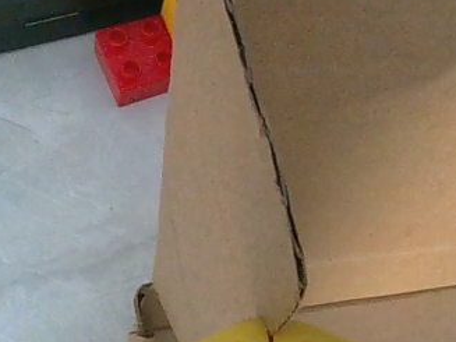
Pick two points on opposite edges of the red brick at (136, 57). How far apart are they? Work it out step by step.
Actual size ≈ 3.5 cm
Opposite edges: (125, 24), (150, 97)
Size in pixels = √((150 - 125)² + (97 - 24)²) = 77 px
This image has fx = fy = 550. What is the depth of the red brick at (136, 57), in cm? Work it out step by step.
Depth = focal length × actual size / size in pixels = 550 × 3.5 / 77 = 25.0 cm
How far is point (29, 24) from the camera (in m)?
0.236
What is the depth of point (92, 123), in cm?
25.4
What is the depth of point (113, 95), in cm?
26.0
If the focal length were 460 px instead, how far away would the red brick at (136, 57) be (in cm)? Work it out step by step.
Depth = focal length × actual size / size in pixels = 460 × 3.5 / 77 = 20.9 cm
